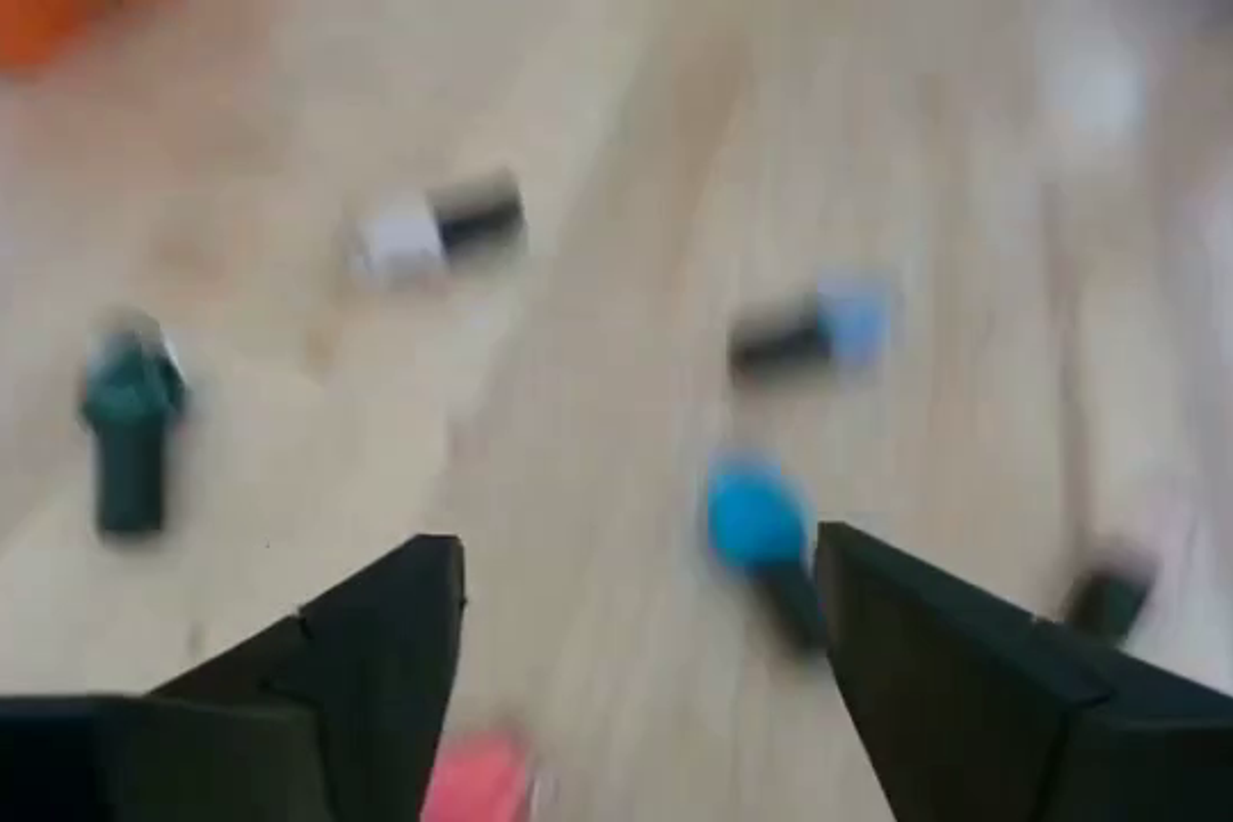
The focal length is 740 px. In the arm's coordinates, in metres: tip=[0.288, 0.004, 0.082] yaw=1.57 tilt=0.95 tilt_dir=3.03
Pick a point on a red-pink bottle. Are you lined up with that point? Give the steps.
Red-pink bottle: pixel (482, 775)
Going straight down, the gripper lands at: (549, 702)
Gap right in the picture: about -0.016 m
Gap up in the picture: about -0.018 m
Picture right, in the arm's axes = (cos(yaw), sin(yaw)) = (cos(1.57), sin(1.57)) = (0.001, 1.000)
Picture up, in the arm's axes = (-sin(yaw), cos(yaw)) = (-1.000, 0.001)
Move = gap right * picture right + gap up * picture up = -0.016 * (0.001, 1.000) + (-0.018) * (-1.000, 0.001) = (0.018, -0.016) m
Target = tip + move = (0.288, 0.004) + (0.018, -0.016) = (0.306, -0.012) m
Length of the move = sqrt(0.018^2 + (-0.016)^2) = 0.024 m
Lined up (within 0.02 m)? 0.024 >= 0.02, so no
